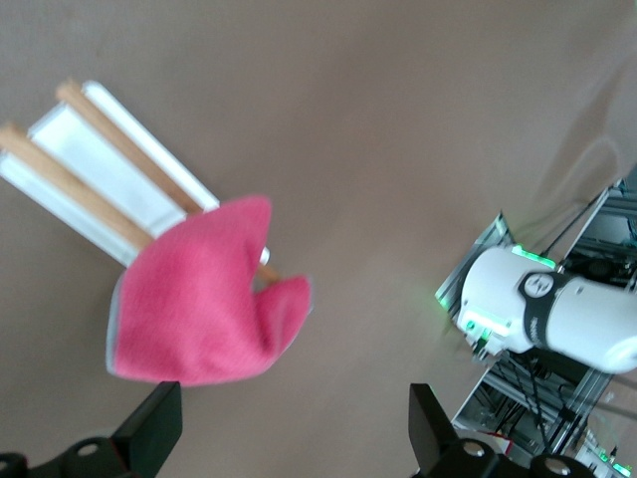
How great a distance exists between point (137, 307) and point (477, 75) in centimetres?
55.7

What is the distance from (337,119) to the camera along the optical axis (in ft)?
1.52

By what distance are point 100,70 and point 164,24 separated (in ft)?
0.24

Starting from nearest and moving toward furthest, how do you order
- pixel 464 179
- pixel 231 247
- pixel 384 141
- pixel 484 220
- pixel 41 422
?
1. pixel 231 247
2. pixel 41 422
3. pixel 384 141
4. pixel 464 179
5. pixel 484 220

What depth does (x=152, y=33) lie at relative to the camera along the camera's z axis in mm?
346

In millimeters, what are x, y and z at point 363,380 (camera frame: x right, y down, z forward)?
(65, 211, 590)

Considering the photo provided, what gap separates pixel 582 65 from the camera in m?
0.70

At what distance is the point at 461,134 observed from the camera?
0.58 meters

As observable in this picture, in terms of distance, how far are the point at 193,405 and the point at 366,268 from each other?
27.9cm

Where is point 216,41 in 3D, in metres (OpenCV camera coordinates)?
(-0.103, -0.198, 0.375)

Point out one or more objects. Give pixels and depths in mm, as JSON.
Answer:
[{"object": "rack", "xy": [104, 170], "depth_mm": 344}, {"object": "towel", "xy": [200, 309], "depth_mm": 256}]

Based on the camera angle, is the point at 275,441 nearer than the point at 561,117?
Yes

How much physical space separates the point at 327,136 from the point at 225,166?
0.431 ft

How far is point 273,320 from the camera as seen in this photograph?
28.9 cm

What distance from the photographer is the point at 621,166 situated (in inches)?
34.38

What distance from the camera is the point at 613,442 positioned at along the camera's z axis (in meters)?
1.19

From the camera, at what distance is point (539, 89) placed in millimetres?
656

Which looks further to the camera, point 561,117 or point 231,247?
point 561,117
